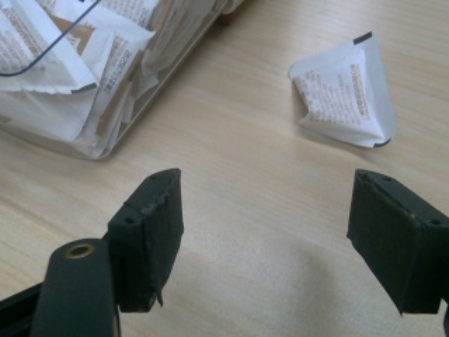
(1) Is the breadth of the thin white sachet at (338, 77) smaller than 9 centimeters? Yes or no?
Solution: yes
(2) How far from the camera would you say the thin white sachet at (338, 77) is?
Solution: 164 millimeters
